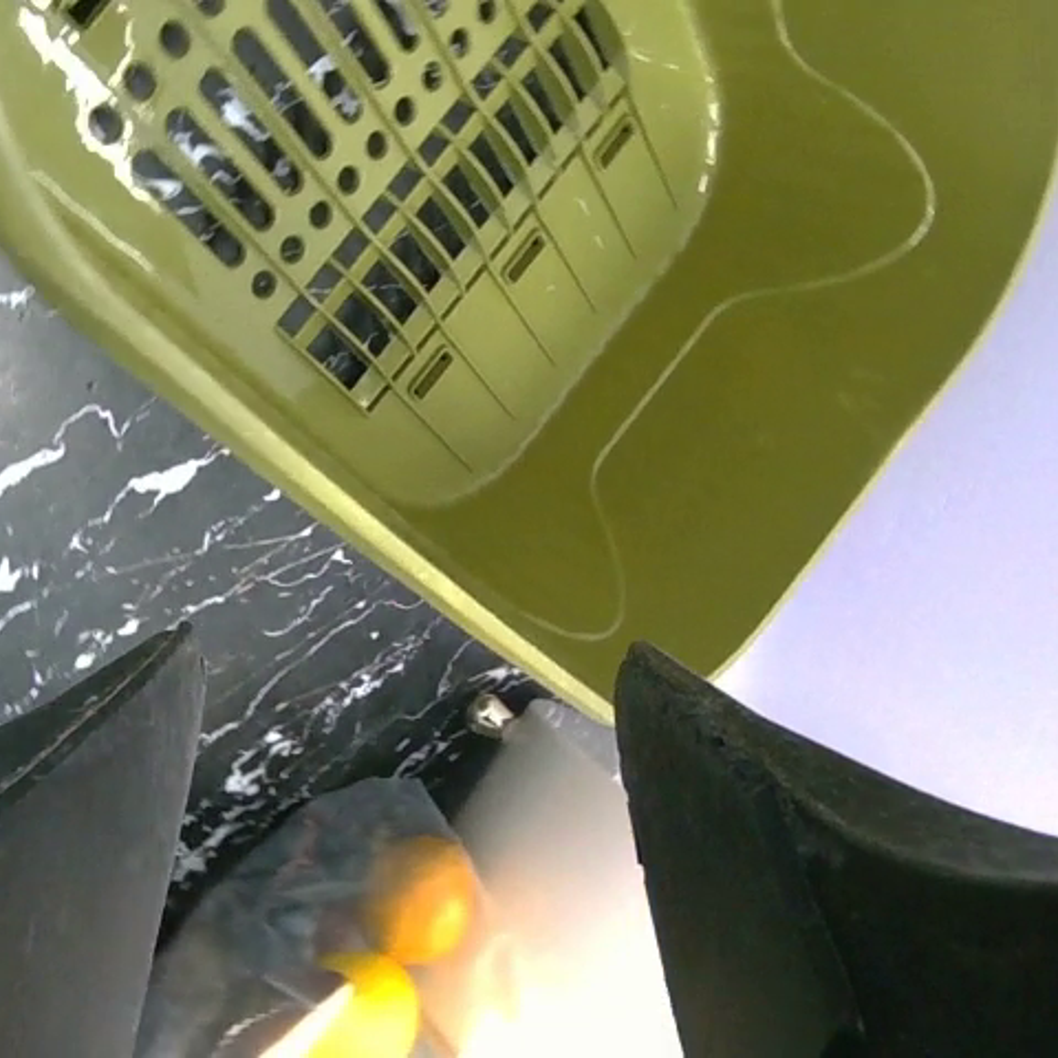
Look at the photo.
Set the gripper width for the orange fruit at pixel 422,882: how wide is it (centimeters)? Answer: 5.7
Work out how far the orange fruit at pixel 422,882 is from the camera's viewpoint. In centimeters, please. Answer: 47.8
